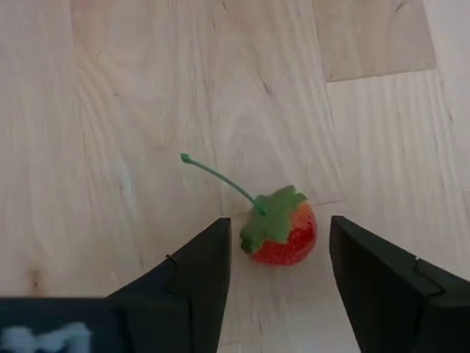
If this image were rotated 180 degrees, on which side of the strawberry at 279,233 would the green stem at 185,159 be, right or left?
Right

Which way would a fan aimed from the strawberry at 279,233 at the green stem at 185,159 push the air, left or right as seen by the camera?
Left

